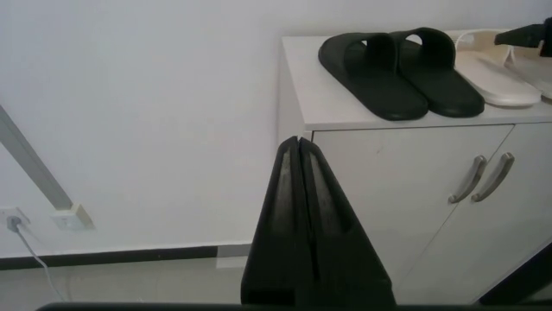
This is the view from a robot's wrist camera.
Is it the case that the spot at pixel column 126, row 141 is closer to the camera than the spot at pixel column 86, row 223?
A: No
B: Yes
B
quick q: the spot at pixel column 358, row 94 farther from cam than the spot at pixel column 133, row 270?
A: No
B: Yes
A
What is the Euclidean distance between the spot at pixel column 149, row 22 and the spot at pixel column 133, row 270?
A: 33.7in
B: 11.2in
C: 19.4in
A
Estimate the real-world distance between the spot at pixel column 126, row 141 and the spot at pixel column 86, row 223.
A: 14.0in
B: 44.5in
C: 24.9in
A
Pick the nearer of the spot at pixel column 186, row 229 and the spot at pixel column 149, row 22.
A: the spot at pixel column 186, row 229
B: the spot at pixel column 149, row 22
B
